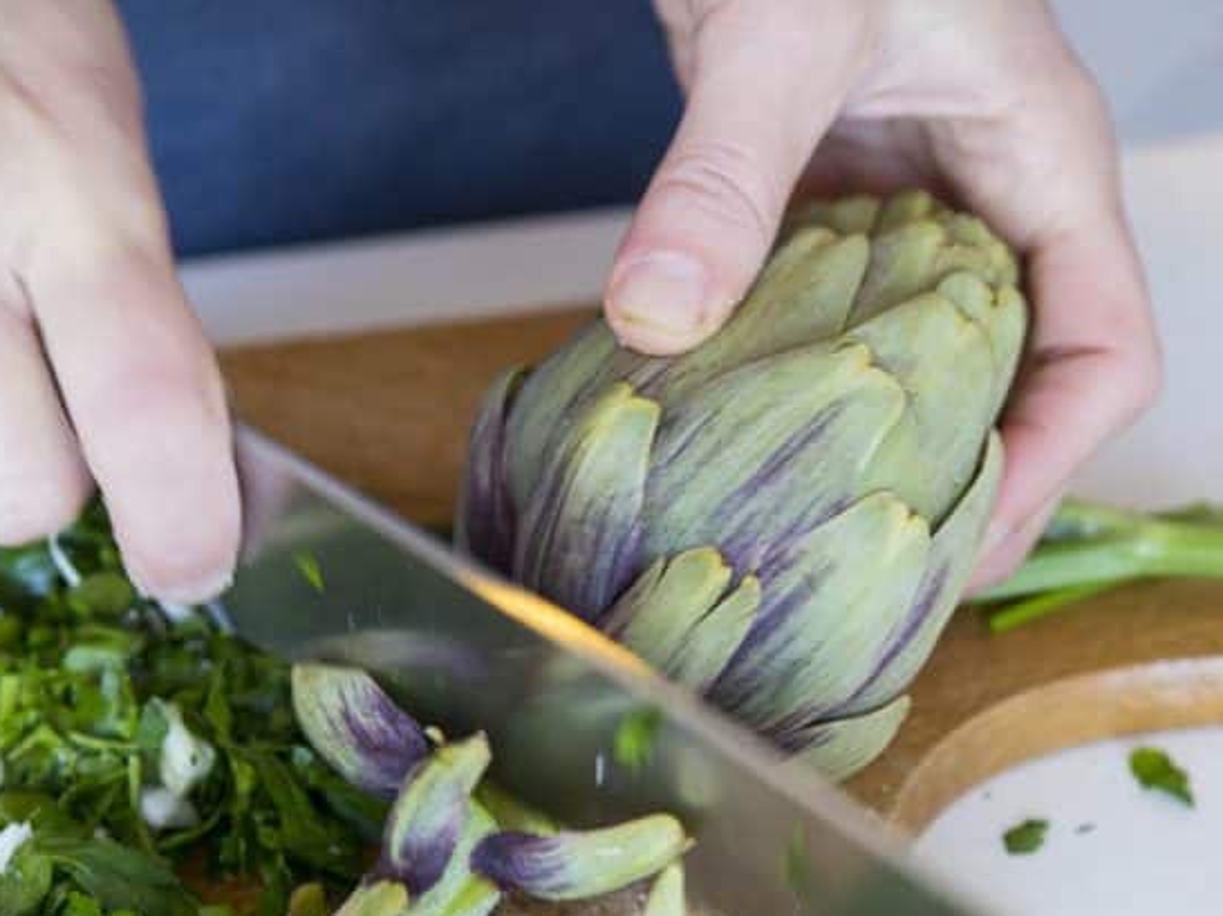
### How far from the knife at <664, 764> is the spot at pixel <854, 171> (inches)? Digits only.
6.9

### Say the depth of the knife at <664, 764>. Use inches. Digits only.
22.0

### Where along the depth axis is the artichoke at <776, 473>, counting from the camera (inches)? Digits only.
22.9

